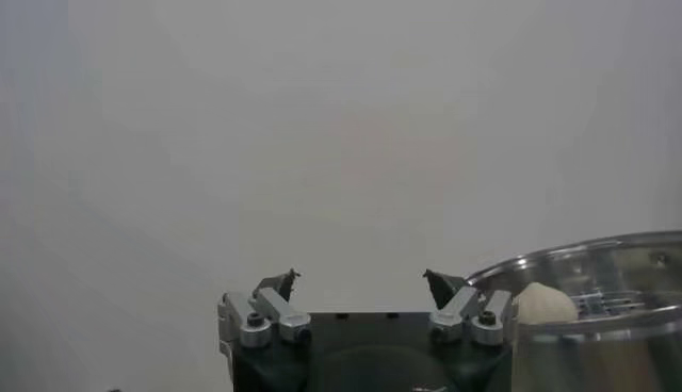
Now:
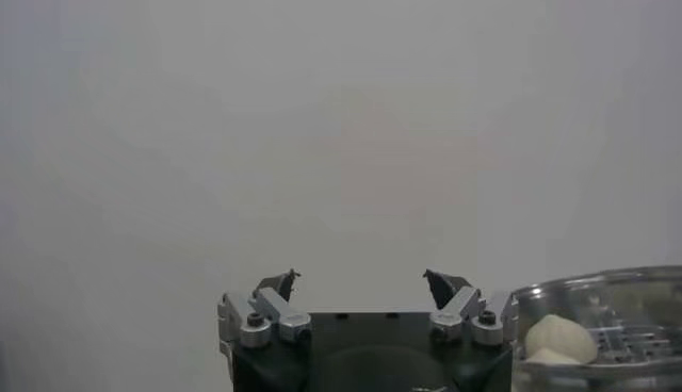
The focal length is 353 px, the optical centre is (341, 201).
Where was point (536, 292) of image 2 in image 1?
[521, 263]
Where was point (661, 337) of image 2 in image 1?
[637, 300]
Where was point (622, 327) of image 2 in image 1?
[602, 293]
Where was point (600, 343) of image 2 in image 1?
[581, 308]
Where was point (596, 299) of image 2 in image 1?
[578, 269]
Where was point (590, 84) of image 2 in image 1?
[577, 59]
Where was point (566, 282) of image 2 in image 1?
[549, 253]
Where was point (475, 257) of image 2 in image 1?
[463, 232]
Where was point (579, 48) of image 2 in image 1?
[566, 23]
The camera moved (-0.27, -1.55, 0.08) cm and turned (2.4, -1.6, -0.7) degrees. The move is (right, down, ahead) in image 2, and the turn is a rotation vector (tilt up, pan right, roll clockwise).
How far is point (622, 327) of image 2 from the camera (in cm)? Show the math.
In image 1: (602, 293)
Lens distortion: small
Without the rotation = (602, 293) rotated by (-2.4, 1.6, 0.7) degrees = (620, 315)
Shift in y = 315 - 327 = -12 px
Pixels from centre = 315 - 201 = 114 px
Depth = (focal length * move down - pixels from centre * move ahead) / shift = (353 * (-1.55) - 114 * 0.08) / (-12) = (-547.15 - 9.12) / (-12) = -556.27 / (-12) = 46.4 cm
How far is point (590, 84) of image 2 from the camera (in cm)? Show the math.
In image 1: (577, 59)
Lens distortion: small
Without the rotation = (577, 59) rotated by (-2.4, 1.6, 0.7) degrees = (589, 76)
Shift in y = 76 - 84 = -8 px, too small to triangulate
Depth by eye ~ 72.6 cm
